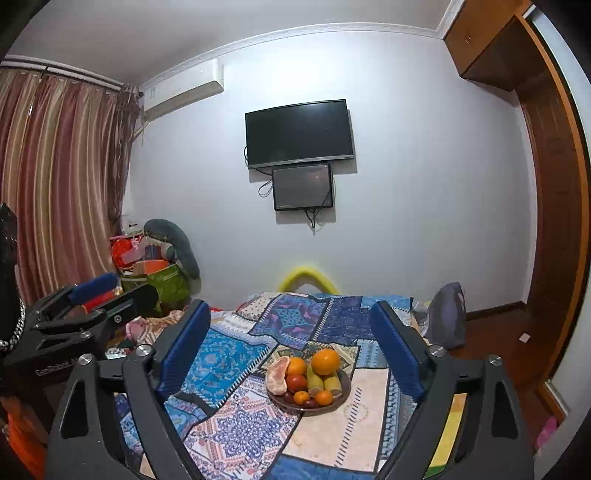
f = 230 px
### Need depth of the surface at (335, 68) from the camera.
I'd say 51.8 in.

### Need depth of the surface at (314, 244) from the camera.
I'd say 62.0 in.

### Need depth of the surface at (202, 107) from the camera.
I'd say 62.6 in.

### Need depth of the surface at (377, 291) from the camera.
I'd say 60.2 in.

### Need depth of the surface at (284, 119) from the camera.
I'd say 55.6 in.

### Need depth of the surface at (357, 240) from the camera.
I'd say 59.3 in.

